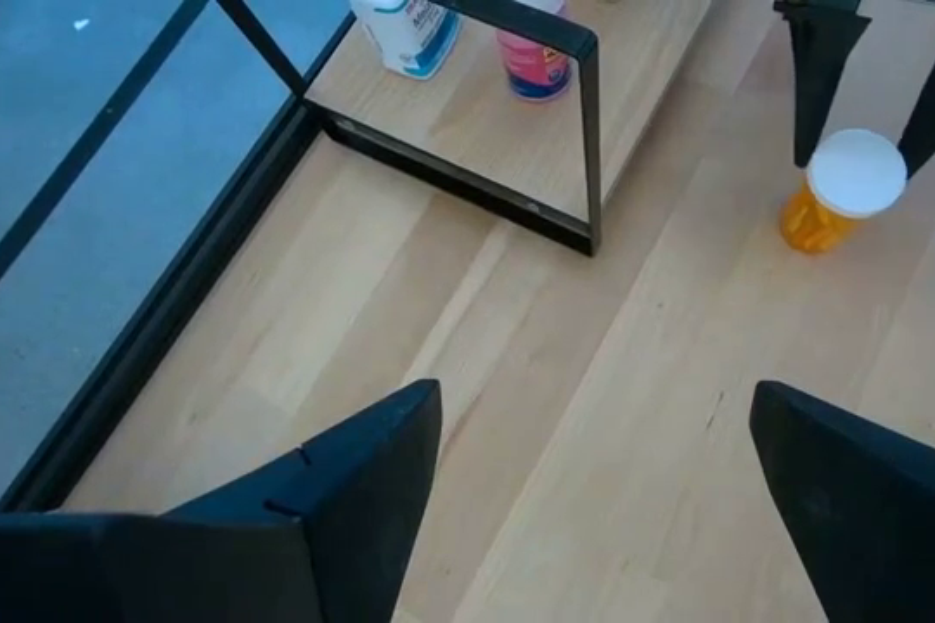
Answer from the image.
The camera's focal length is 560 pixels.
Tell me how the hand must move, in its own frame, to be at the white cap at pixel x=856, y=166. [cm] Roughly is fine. 14 right / 3 up / 19 forward
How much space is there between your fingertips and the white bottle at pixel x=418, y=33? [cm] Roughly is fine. 27
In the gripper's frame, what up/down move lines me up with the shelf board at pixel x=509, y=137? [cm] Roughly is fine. 4 up
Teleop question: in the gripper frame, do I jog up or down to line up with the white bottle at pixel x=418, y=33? up
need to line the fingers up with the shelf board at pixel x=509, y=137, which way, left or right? left
